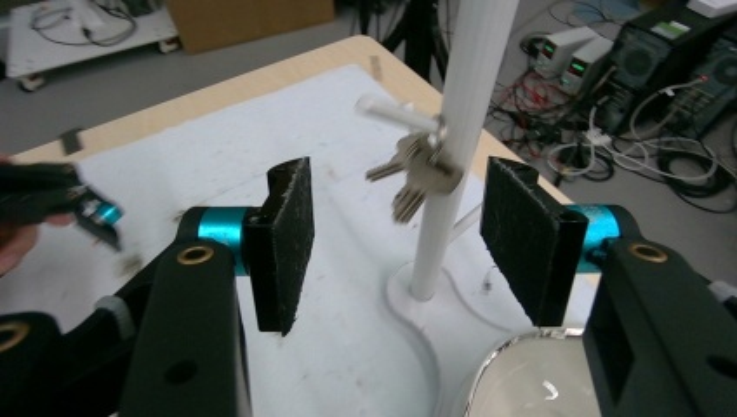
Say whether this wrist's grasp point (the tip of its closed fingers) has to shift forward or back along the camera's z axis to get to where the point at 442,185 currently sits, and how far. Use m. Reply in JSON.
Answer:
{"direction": "forward", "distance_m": 0.060}

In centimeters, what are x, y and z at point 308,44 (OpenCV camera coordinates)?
(-27.7, -76.3, 175.5)

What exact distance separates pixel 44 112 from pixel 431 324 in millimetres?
1872

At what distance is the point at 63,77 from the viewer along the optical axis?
1636 mm

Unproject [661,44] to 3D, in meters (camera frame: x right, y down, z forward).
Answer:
(0.858, -0.479, 1.096)

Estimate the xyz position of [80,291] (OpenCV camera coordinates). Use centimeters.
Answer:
(-25.0, 7.2, 32.6)

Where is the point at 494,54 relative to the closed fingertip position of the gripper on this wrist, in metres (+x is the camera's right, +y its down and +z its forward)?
(0.037, -0.062, 0.024)

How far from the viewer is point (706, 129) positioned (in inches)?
49.46

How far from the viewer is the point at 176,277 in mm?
66

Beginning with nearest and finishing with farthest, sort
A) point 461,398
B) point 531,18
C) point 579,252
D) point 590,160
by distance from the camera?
point 579,252
point 461,398
point 590,160
point 531,18

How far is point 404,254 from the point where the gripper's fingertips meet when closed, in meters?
0.23

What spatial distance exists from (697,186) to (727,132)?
325 mm

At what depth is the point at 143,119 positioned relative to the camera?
48.9 cm

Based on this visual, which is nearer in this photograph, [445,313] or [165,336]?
[165,336]

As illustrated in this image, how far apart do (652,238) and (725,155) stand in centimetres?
49.1

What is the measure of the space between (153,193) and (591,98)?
4.732ft

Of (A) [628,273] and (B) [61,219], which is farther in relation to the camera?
(B) [61,219]

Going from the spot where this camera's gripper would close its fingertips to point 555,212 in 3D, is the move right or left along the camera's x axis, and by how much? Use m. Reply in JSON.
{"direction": "right", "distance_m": 0.030}

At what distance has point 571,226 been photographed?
0.07 meters

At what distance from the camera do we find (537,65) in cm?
155.9

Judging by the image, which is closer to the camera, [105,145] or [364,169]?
[364,169]

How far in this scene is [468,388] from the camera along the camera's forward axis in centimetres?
19.5

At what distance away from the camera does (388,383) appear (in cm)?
27.7

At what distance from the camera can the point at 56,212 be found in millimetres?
261

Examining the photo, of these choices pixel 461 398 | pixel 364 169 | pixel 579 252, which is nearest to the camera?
pixel 579 252

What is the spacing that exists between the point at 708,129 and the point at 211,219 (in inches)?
66.78

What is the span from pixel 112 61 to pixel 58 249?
5.754ft
